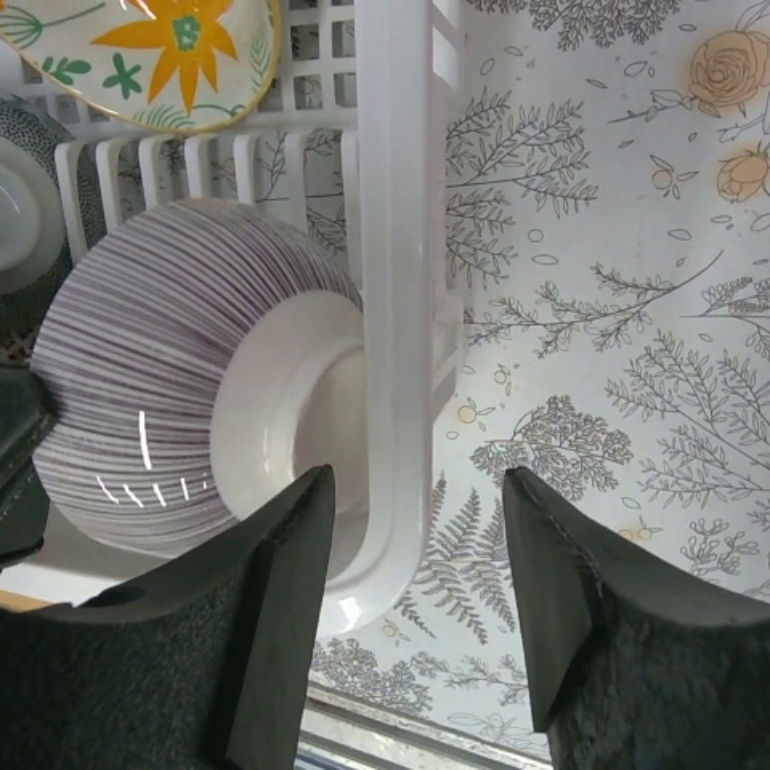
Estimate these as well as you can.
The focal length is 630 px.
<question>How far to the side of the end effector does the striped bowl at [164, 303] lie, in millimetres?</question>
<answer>It's 64 mm to the left.</answer>
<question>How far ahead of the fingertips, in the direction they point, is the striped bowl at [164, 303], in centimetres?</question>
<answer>3.7 cm or so.</answer>
